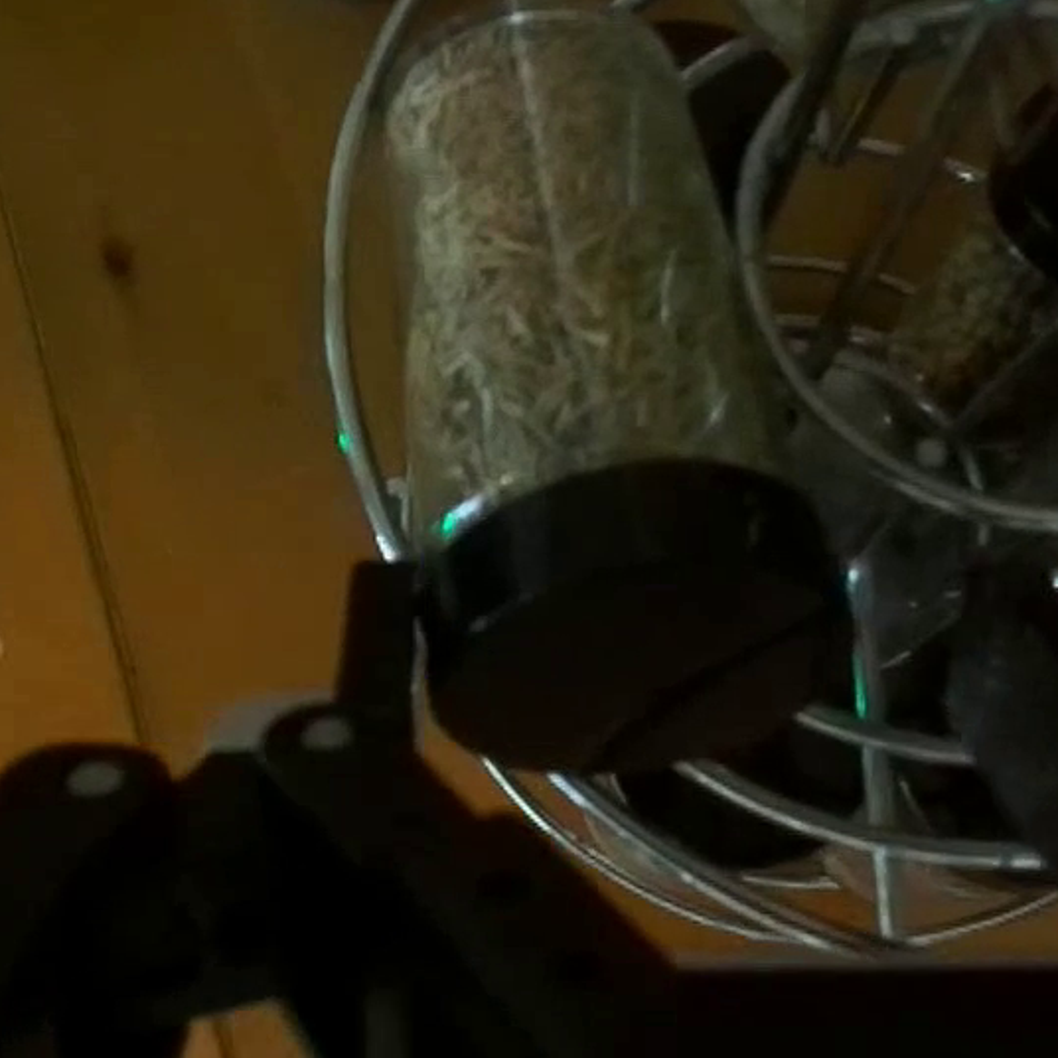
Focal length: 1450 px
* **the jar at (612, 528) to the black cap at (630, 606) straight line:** 0.8 cm
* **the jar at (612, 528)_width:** 4.0 cm
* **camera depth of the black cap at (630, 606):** 13.8 cm
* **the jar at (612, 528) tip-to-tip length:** 9.4 cm
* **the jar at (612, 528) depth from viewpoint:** 13.8 cm
